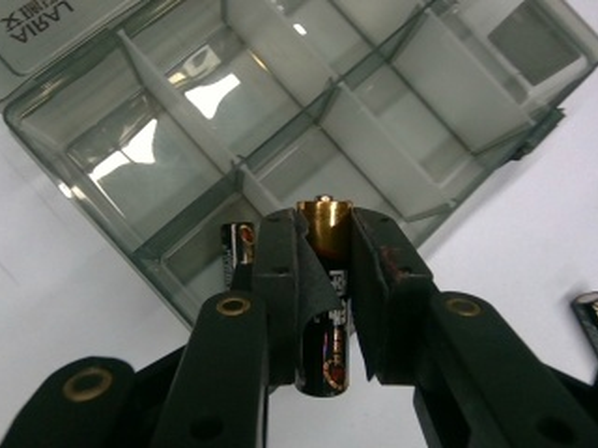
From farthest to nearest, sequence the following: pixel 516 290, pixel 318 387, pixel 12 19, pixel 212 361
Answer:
pixel 516 290, pixel 12 19, pixel 318 387, pixel 212 361

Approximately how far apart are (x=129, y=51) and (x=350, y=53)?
10.2cm

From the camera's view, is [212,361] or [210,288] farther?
[210,288]

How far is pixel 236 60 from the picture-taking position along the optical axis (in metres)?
0.19

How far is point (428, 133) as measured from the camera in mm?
198

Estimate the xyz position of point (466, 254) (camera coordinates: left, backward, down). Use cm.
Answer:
(-7.9, -19.5, 1.5)

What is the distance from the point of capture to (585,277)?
0.20 metres

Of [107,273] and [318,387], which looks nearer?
[318,387]

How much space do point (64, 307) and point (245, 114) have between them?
11.3 centimetres

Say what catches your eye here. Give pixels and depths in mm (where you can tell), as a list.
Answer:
- clear grey plastic compartment box (169, 140)
- battery (324, 359): 88 mm

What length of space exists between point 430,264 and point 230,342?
15.0cm

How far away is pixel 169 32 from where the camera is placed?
0.594ft

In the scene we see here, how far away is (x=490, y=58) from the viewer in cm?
20.7

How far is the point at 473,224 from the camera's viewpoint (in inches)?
7.78

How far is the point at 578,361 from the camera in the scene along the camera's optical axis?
19.9 cm

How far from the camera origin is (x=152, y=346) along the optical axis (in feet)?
0.55

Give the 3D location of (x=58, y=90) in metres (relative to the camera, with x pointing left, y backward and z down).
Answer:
(0.087, -0.143, -0.049)

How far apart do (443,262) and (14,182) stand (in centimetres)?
19.3
